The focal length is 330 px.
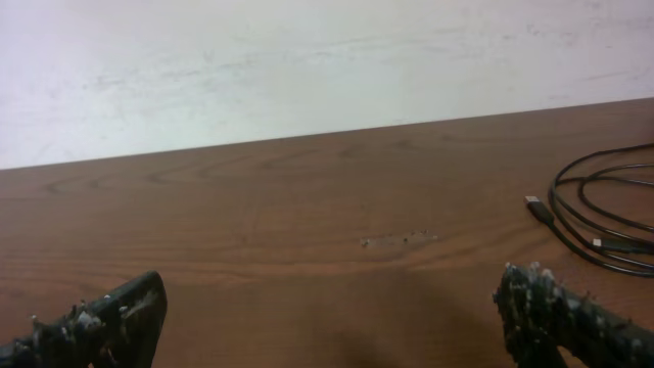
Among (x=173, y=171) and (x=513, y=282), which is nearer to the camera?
(x=513, y=282)

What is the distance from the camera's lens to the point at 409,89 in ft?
1.89

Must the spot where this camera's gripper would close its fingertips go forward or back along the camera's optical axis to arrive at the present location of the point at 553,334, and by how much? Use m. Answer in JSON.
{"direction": "back", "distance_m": 0.026}

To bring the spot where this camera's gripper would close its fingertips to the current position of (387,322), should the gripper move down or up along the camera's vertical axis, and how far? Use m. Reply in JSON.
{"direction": "down", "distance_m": 0.079}

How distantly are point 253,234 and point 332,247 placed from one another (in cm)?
10.0

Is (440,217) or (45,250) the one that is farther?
(45,250)

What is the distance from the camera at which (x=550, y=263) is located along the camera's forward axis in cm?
29.7

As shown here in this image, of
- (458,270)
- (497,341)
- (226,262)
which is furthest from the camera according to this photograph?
(226,262)

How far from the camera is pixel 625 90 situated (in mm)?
563

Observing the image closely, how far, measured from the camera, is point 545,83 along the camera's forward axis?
562mm

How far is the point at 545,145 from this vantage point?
47.4cm

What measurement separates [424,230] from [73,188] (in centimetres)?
57.9

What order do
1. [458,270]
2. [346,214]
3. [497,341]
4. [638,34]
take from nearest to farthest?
[497,341], [458,270], [346,214], [638,34]

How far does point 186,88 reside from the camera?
1.926 ft

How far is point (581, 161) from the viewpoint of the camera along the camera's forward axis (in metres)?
0.43

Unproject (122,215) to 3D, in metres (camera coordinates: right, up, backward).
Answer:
(-0.288, -0.046, -0.471)

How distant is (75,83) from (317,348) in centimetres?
63.0

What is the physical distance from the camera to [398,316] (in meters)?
0.27

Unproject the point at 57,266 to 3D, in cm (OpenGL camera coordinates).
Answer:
(-31.7, -10.0, -39.1)

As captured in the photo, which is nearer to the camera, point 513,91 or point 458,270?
point 458,270

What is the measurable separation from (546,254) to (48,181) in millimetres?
781

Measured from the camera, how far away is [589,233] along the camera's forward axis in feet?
1.05

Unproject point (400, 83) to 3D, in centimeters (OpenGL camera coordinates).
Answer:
(13.1, 17.1, -57.1)

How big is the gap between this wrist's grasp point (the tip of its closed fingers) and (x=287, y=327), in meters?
0.21

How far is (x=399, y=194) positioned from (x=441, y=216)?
0.06 m

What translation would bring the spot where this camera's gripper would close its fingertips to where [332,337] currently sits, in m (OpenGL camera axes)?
(0.007, -0.090, -0.170)

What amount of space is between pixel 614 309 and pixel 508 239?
0.10 meters
